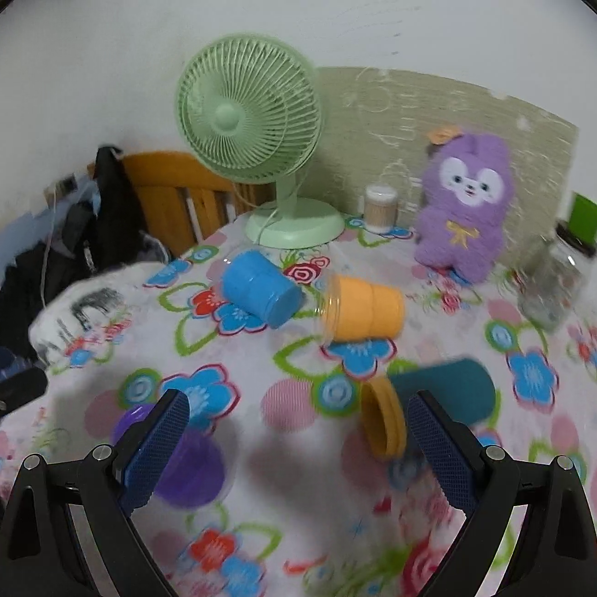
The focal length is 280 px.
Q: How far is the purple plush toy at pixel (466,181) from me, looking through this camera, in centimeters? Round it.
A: 30 centimeters
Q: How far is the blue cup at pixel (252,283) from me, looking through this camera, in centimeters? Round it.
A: 29 centimeters
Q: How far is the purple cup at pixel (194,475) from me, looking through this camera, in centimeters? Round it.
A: 15 centimeters
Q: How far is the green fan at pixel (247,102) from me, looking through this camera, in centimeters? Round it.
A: 25 centimeters
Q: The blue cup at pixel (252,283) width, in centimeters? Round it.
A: 6 centimeters
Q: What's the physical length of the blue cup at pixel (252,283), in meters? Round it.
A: 0.09 meters
